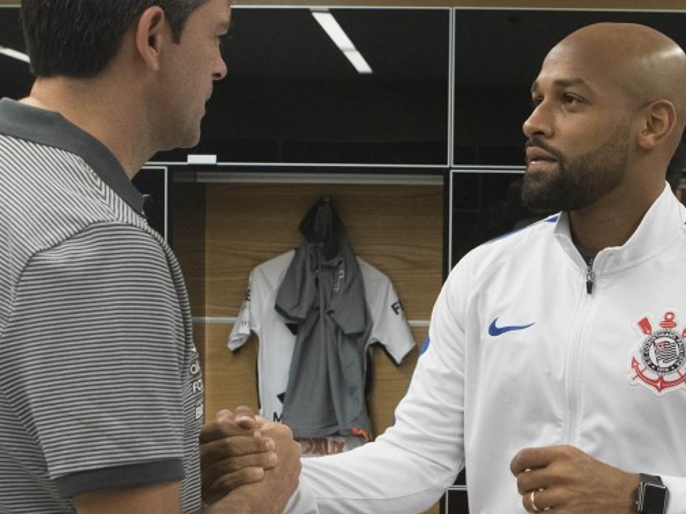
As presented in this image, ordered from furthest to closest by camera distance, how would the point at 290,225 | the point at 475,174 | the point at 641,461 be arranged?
the point at 290,225 → the point at 475,174 → the point at 641,461

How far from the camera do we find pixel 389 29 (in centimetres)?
344

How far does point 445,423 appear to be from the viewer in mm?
1573

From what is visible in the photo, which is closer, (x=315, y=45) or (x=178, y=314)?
(x=178, y=314)

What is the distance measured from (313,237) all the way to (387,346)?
0.48 metres

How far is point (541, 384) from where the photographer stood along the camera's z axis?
1384 mm

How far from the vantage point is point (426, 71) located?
3.41m

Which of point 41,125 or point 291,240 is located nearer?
point 41,125

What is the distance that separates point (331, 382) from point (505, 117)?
1121 mm

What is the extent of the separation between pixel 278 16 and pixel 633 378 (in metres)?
2.43

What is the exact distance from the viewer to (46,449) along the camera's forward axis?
0.83m

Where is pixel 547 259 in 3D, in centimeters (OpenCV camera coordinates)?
(30, 0, 150)

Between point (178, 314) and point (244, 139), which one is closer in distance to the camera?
point (178, 314)

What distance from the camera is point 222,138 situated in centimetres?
351

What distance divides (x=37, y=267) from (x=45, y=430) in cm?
13

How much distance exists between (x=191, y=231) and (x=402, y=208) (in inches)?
31.0

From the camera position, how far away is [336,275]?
3798 mm

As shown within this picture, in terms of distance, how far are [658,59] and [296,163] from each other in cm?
206

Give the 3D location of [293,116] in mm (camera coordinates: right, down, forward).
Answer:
(-161, -466, 3475)

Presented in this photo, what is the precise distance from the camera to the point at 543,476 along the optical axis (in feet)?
4.07

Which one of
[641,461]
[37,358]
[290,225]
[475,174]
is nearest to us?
[37,358]

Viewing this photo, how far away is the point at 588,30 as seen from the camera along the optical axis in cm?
153

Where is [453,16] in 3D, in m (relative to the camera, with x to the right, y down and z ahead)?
(0.37, -0.79, 3.39)
